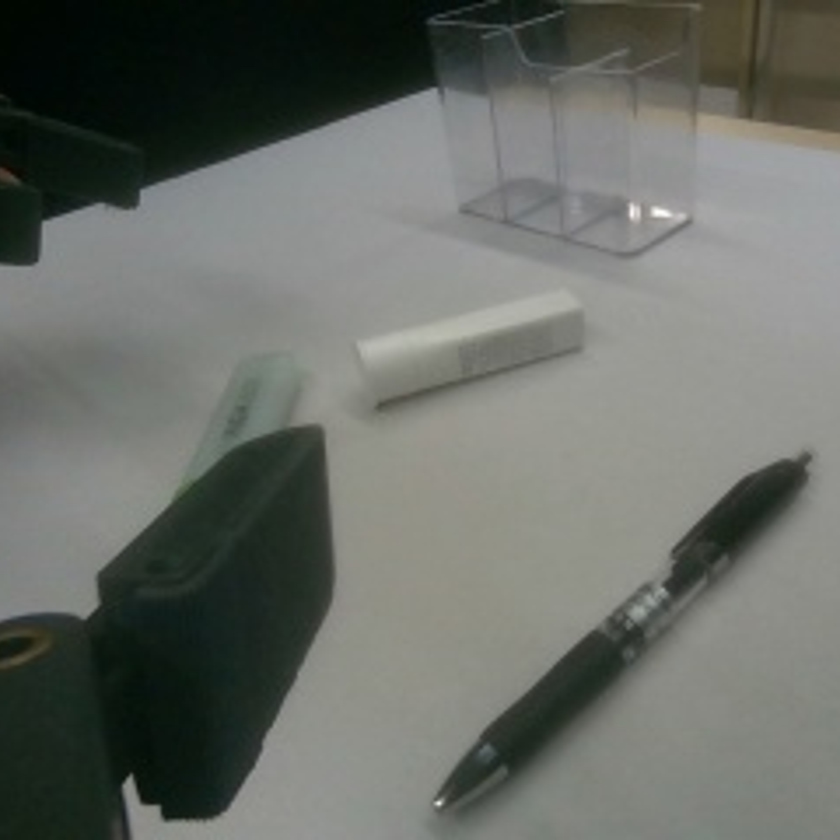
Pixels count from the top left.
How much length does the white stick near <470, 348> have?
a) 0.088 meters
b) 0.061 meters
a)
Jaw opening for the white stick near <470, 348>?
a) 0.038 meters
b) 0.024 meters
b)
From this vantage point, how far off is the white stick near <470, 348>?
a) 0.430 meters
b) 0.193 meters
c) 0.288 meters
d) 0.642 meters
c)
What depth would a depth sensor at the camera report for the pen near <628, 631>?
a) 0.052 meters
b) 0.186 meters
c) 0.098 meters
b)
